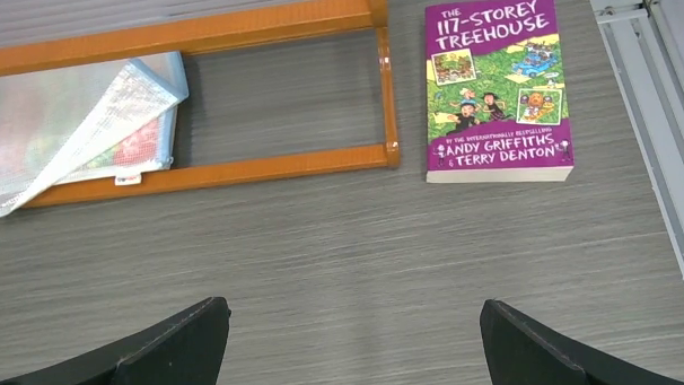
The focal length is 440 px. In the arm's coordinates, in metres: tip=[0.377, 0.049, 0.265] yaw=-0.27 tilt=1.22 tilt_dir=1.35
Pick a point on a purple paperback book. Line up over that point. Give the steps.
Purple paperback book: pixel (499, 128)
Spot straight below the gripper: (396, 372)
Gap right in the image: about 0.102 m
Gap up in the image: about 0.215 m
Image right, in the arm's axes = (cos(yaw), sin(yaw)) = (cos(-0.27), sin(-0.27)) = (0.964, -0.267)
Image up, in the arm's axes = (-sin(yaw), cos(yaw)) = (0.267, 0.964)
Move = gap right * image right + gap up * image up = 0.102 * (0.964, -0.267) + 0.215 * (0.267, 0.964) = (0.156, 0.180) m
Target = tip + move = (0.377, 0.049) + (0.156, 0.180) = (0.533, 0.229) m
Distance to move = sqrt(0.156^2 + 0.180^2) = 0.238 m
Lined up before the move (within 0.02 m)? 0.238 >= 0.02, so no
